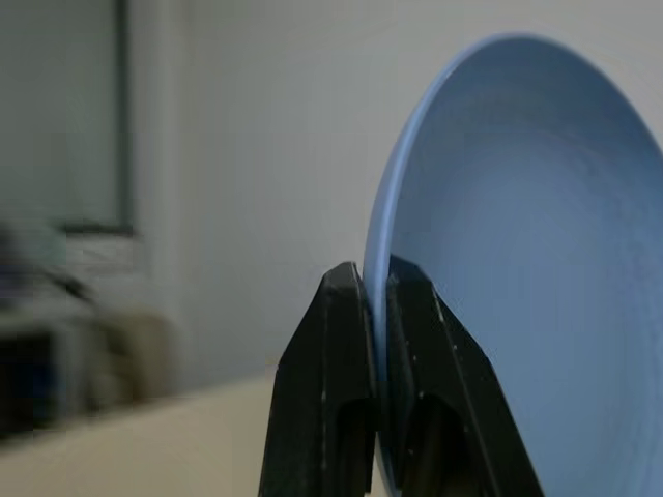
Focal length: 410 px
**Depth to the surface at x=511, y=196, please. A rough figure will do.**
143 mm

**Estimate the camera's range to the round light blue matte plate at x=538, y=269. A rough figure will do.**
150 mm

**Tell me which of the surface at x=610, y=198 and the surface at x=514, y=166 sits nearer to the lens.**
the surface at x=514, y=166

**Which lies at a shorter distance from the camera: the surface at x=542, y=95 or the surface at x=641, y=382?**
the surface at x=542, y=95

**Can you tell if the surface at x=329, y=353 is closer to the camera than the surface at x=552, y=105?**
yes

